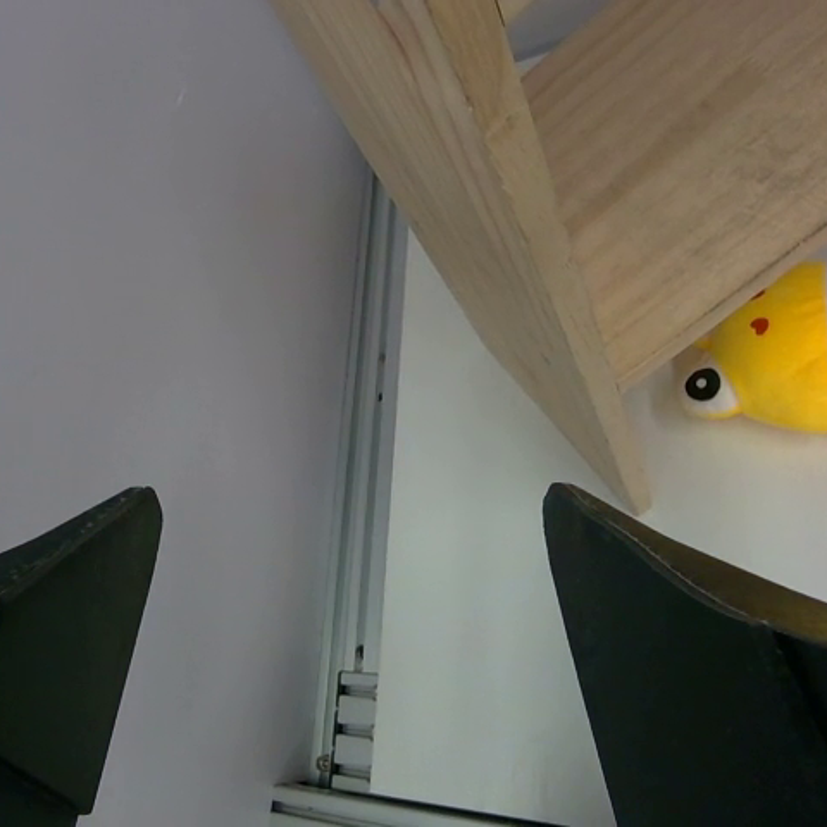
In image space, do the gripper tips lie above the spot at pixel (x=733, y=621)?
Yes.

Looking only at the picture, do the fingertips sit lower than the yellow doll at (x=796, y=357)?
Yes.

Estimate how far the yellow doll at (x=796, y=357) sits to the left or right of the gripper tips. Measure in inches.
10.7 in to the right.

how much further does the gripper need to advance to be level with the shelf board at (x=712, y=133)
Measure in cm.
Around 24.7 cm.

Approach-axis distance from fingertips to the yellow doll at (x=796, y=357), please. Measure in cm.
Around 21.0 cm.

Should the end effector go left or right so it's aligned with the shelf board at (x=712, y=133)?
Right.

